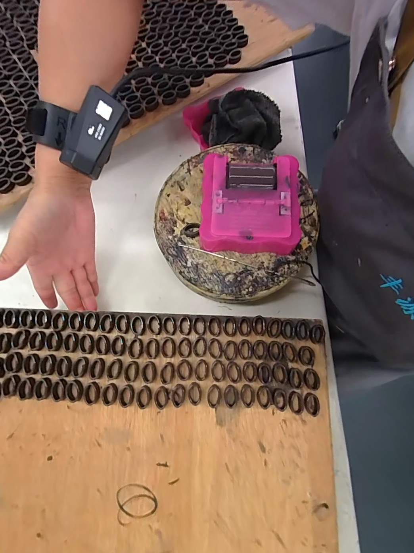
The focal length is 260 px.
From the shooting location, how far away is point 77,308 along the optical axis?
31.1 centimetres

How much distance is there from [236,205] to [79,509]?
34.1 centimetres

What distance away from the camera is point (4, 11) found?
404 mm

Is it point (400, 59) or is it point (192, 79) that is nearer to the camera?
point (400, 59)

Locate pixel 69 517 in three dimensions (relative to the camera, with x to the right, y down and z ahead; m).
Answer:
(-0.133, 0.231, 0.252)

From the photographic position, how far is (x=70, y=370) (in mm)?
281

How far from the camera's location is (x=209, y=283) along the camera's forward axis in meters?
0.297

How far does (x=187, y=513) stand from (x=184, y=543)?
2.5 cm

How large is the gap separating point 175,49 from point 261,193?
0.289 meters

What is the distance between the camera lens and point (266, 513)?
25.9cm

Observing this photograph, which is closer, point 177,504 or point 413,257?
point 413,257

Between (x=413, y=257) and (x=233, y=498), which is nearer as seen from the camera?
(x=413, y=257)

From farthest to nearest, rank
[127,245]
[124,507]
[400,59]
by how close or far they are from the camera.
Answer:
[127,245], [124,507], [400,59]

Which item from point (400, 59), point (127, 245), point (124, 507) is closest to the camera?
point (400, 59)

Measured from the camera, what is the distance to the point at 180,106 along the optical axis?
0.381 meters

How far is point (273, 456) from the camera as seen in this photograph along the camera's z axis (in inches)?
10.61

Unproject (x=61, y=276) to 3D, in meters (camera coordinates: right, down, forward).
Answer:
(-0.163, 0.000, 0.293)

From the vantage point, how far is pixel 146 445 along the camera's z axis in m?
0.269

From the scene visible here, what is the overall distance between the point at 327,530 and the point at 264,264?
26.8cm

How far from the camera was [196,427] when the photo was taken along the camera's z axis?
0.273m

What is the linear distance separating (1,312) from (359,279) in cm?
38.1

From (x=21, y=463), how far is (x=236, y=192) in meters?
0.356

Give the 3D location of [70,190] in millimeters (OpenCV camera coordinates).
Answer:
(-135, -85, 258)
